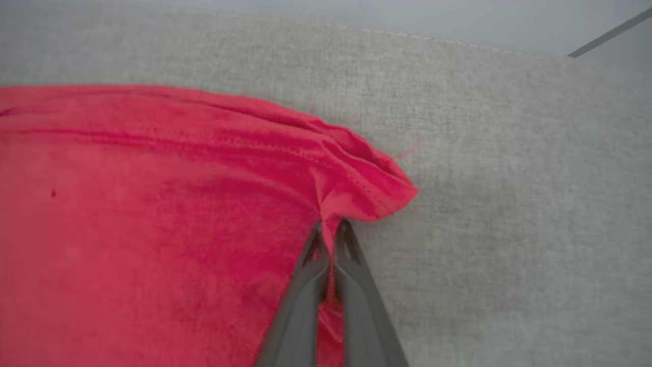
How far does the spot at x=428, y=343 sit from the spot at x=567, y=344? [centimeters] A rough figure will do. Leave out the unit.
7
If I'm looking through this camera, how far away is the spot at x=534, y=343? [centimeters] A rough figure will do. Leave out the unit.
11
what is distance of the spot at x=428, y=343 to the camera
[centimeters] A rough figure will do. Leave out the unit.
11
Could you estimate how far the spot at x=548, y=337 is from the camera? [centimeters] A rough figure will do. Leave out the unit.
11
Tell me the distance between the camera and the spot at x=583, y=343. [centimeters] A rough figure will do. Leave out the unit.
11
Tell me the distance from the viewpoint to the spot at x=598, y=314. [centimeters] A rough figure will do. Leave out the unit.
11
Give me the direct distance from the spot at x=548, y=337 to the spot at x=583, y=343. [centimeters] A rough figure will do. Leave out the unit.
2
